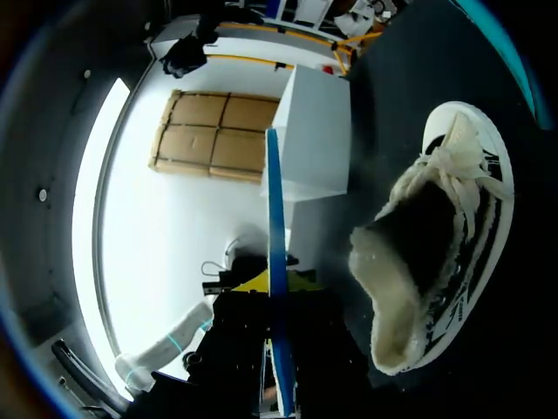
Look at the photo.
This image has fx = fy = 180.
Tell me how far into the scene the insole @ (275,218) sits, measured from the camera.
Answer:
About 9.2 cm.
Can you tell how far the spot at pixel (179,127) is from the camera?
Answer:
About 134.9 cm.
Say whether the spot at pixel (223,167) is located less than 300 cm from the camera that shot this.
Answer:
Yes.
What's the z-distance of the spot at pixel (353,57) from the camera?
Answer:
About 145.0 cm.
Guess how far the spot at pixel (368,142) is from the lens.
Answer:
About 29.0 cm.
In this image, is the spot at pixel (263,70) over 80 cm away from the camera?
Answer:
Yes.
